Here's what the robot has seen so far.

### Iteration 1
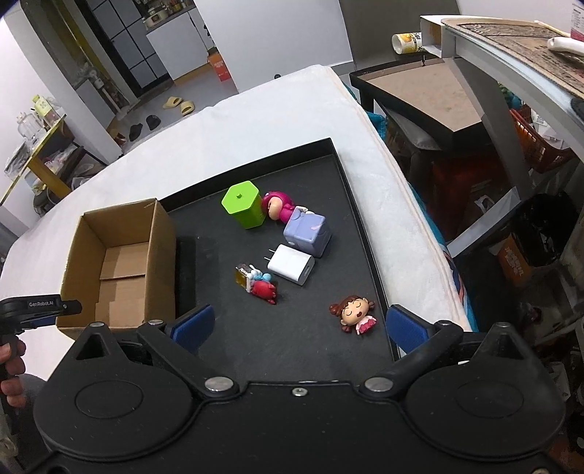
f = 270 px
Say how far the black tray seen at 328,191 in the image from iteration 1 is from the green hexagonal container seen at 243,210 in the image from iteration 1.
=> 11.7 centimetres

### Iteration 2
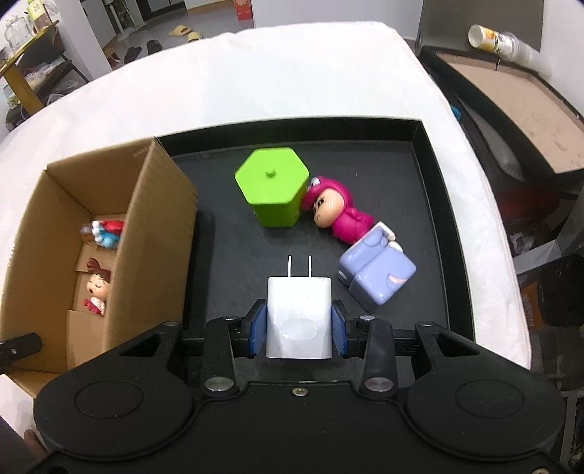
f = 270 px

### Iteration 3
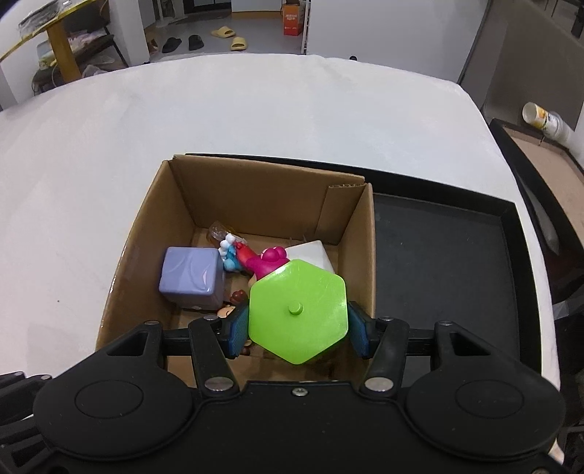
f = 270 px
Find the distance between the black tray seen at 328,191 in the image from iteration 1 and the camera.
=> 36.4 centimetres
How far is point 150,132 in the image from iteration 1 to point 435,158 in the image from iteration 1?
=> 197.3 centimetres
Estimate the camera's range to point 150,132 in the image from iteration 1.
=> 169.1 centimetres
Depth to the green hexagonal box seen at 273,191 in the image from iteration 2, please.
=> 18.5 centimetres
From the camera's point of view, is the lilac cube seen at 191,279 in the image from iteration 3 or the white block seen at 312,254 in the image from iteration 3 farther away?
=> the white block
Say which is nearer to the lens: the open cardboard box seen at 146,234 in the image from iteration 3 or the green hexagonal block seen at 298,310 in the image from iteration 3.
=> the green hexagonal block
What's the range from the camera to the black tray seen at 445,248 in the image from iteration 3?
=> 25.3 centimetres
